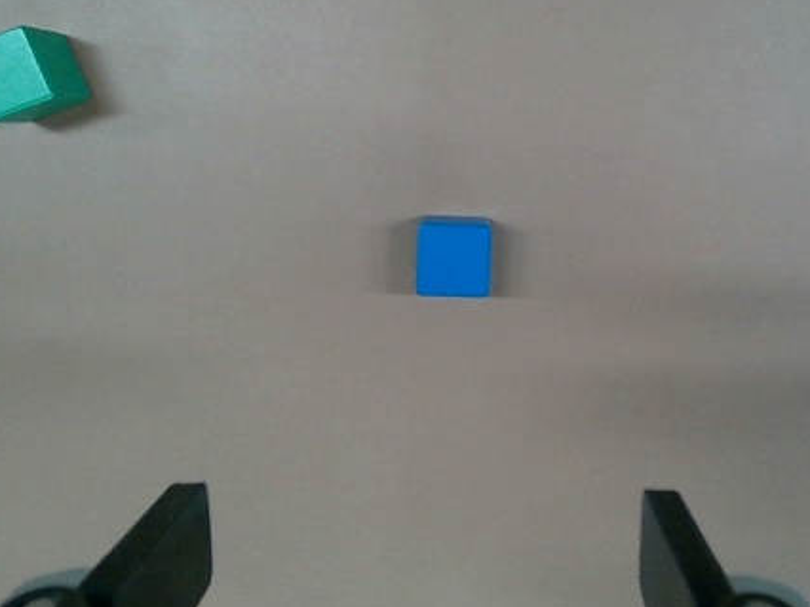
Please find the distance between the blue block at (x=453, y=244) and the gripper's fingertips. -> roughly 33.2 cm
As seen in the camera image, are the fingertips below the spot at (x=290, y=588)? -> no
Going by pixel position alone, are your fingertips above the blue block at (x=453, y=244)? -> no
